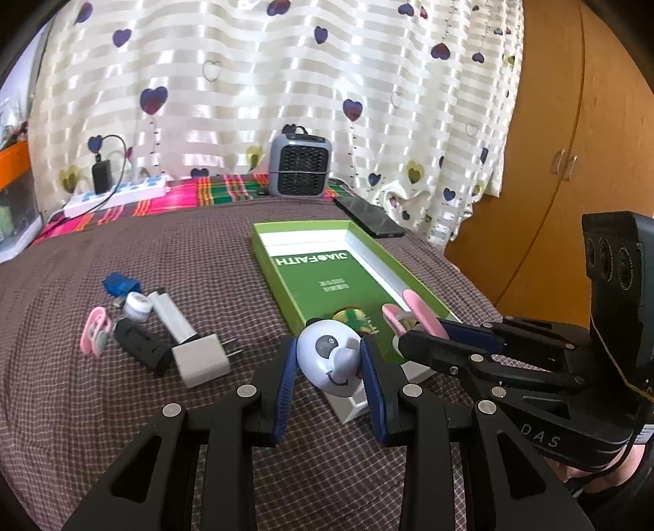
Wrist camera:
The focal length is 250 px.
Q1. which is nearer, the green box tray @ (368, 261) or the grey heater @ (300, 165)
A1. the green box tray

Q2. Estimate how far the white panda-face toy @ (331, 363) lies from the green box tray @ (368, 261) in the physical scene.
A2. approx. 0.240 m

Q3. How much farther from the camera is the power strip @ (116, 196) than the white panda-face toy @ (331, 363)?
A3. approx. 0.238 m

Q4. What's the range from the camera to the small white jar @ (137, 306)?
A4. approx. 0.178 m

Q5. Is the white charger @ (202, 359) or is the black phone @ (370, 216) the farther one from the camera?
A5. the black phone

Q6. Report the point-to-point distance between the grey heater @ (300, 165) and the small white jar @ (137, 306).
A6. approx. 0.362 m

